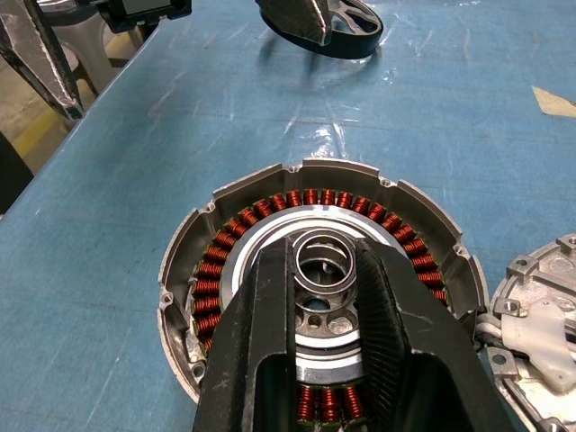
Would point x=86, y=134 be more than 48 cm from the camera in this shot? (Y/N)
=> N
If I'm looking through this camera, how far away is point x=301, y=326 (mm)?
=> 91 mm
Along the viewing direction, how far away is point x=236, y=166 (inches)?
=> 7.2 in
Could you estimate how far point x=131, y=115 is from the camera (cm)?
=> 21.3 cm
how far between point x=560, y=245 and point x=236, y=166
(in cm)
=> 13.7 cm
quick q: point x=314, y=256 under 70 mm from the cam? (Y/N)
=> N
